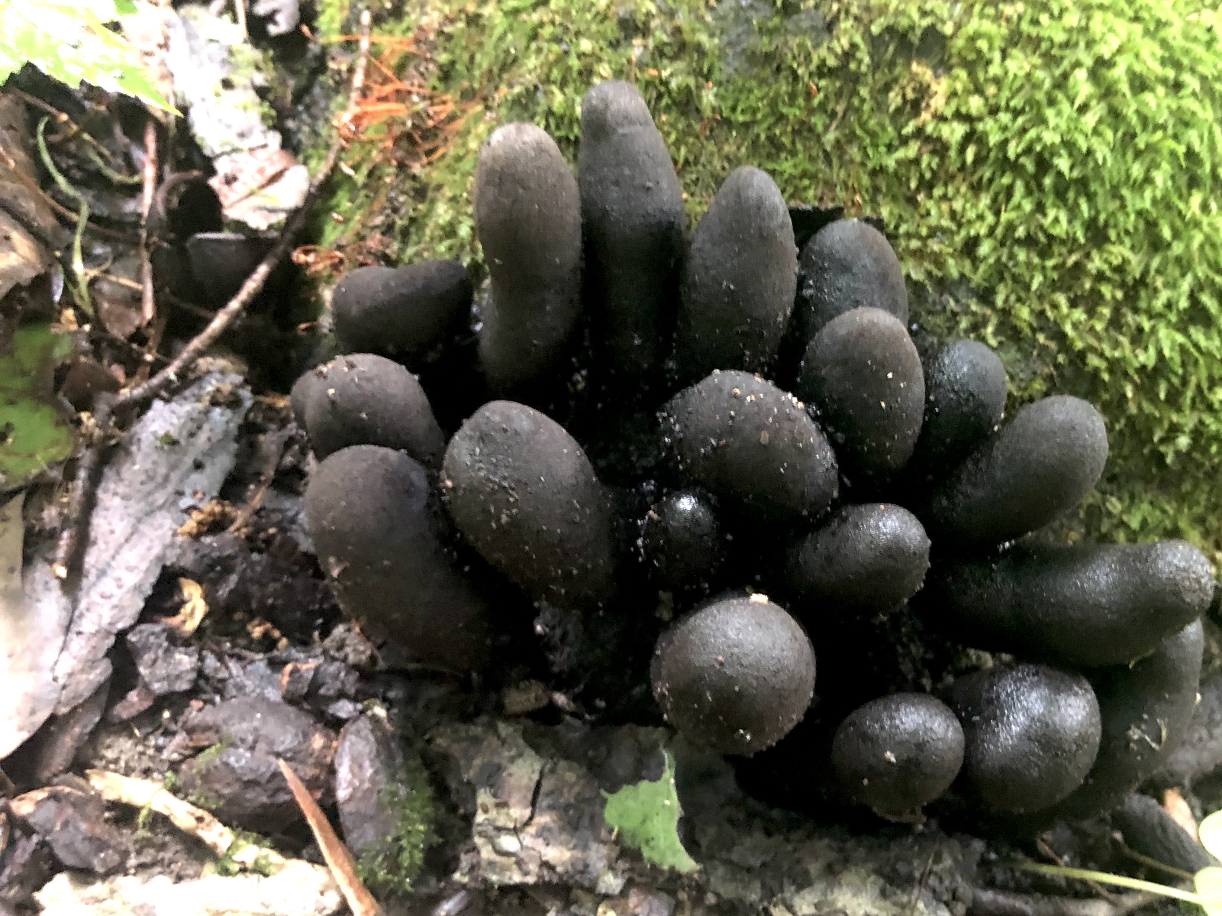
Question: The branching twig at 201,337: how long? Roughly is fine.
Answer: about 108 mm

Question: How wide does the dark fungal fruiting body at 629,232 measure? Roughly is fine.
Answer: about 14 mm

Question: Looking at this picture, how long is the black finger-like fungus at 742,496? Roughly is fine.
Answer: about 135 mm

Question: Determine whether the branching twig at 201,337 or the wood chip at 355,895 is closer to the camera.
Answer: the wood chip

